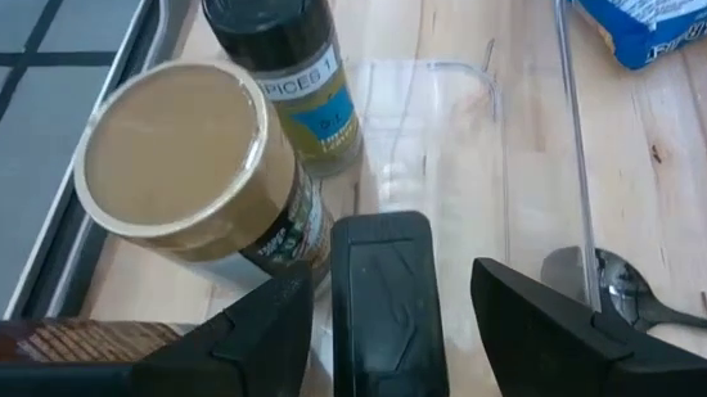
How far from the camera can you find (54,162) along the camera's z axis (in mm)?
1417

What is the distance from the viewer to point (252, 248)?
0.128 m

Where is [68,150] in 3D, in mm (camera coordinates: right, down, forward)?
(-971, -162, 1429)

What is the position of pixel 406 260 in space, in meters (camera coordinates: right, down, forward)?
(0.016, 0.018, 0.120)

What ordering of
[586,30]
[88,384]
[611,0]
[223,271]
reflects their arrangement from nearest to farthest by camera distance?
[88,384], [223,271], [611,0], [586,30]

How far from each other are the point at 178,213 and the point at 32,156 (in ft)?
5.627

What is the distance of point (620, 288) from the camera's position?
17.0 cm

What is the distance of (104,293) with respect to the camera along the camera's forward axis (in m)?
0.228

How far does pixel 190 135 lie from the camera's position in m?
0.117

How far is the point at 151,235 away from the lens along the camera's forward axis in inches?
4.11

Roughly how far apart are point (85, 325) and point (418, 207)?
15.3 centimetres

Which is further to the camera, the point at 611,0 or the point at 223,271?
the point at 611,0

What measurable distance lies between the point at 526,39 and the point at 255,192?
216mm

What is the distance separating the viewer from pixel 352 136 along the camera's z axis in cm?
21.9

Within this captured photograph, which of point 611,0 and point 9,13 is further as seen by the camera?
point 9,13

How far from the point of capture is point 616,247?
0.195 metres

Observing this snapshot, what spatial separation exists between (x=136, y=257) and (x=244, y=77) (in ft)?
0.528
